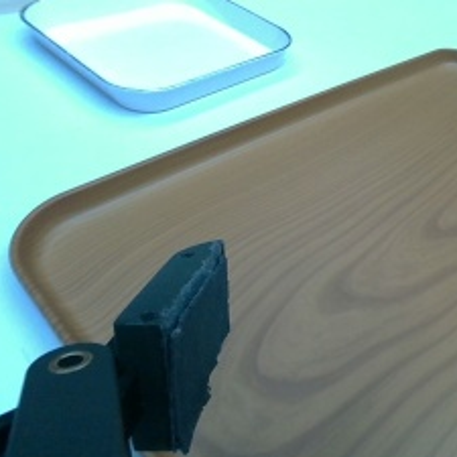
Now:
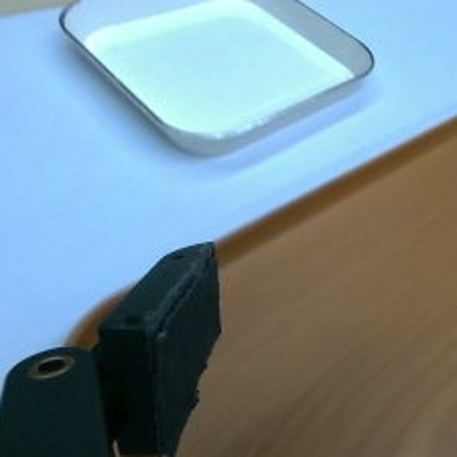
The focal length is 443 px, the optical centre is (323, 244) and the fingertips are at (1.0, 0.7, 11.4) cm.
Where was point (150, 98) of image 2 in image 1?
[97, 67]
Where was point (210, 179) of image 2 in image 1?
[148, 127]
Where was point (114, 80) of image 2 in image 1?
[66, 54]
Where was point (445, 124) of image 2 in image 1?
[352, 83]
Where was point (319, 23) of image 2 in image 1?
[248, 17]
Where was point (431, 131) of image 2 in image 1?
[339, 87]
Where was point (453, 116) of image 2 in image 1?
[360, 78]
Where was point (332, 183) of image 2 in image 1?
[248, 122]
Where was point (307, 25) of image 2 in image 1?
[237, 19]
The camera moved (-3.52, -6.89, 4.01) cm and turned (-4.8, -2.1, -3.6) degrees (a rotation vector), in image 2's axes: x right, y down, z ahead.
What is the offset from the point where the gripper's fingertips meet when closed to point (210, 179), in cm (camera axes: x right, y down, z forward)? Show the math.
In image 1: (148, 127)
Lens distortion: small
Corrected for the turn = (148, 127) rotated by (4.8, 2.1, 3.6) degrees = (171, 78)
Shift in y = 78 - 179 = -101 px
Pixels from centre = 78 - 244 = -166 px
Depth = (focal length * move down - pixels from centre * move ahead) / shift = (443 * (-6.89) - (-166) * 4.01) / (-101) = (-3052.27 - (-665.66)) / (-101) = -2386.61 / (-101) = 23.6 cm
Right of the camera = (x - centre x) * depth / focal length = (210 - 323) * 23.6 / 443 = -6.0 cm
Down from the camera = (y - centre y) * depth / focal length = (179 - 244) * 23.6 / 443 = -3.5 cm
From the fingertips = (right, down, depth) - fingertips = (-6.0, -3.5, 23.6) - (1.0, 0.7, 11.4) = (-7.0, -4.2, 12.2) cm
Would the fingertips close on that exact spot? no
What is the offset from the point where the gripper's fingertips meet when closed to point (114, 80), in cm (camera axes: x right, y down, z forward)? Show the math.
In image 1: (66, 54)
Lens distortion: small
Corrected for the turn = (66, 54) rotated by (4.8, 2.1, 3.6) degrees = (91, -3)
Shift in y = -3 - 80 = -83 px
Pixels from centre = -3 - 244 = -247 px
Depth = (focal length * move down - pixels from centre * move ahead) / shift = (443 * (-6.89) - (-247) * 4.01) / (-83) = (-3052.27 - (-990.47)) / (-83) = -2061.8 / (-83) = 24.8 cm
Right of the camera: about -11.8 cm
Down from the camera: about -9.3 cm
From the fingertips = (right, down, depth) - fingertips = (-11.8, -9.3, 24.8) - (1.0, 0.7, 11.4) = (-12.8, -10.0, 13.4) cm
Would the fingertips close on that exact spot? no
